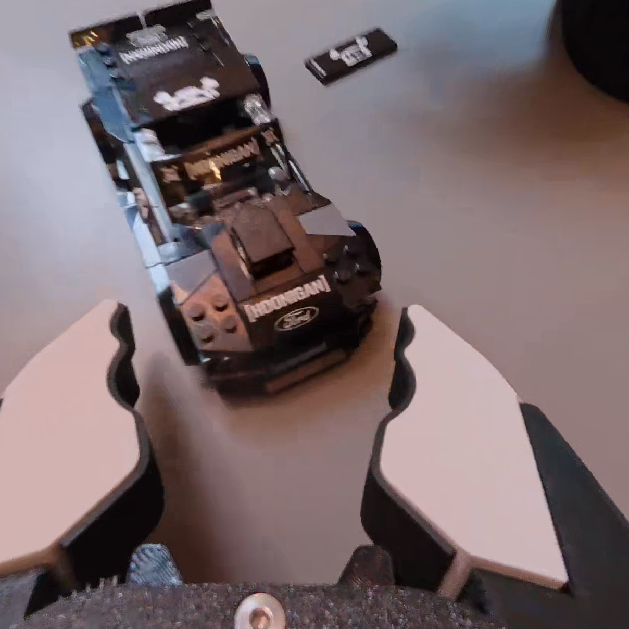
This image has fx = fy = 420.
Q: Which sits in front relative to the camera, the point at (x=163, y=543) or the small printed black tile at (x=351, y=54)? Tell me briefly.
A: I'd say the point at (x=163, y=543).
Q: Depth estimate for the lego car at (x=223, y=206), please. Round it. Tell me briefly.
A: About 6 inches from the camera.
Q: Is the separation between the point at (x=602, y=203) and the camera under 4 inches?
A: no
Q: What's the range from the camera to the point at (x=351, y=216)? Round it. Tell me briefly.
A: 7 inches.
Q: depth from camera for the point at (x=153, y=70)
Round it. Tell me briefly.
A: Looks like 6 inches.
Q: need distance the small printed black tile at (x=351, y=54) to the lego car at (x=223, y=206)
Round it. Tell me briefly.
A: About 5 inches, straight-line.
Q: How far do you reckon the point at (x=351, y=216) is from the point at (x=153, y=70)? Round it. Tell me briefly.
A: Just about 4 inches.
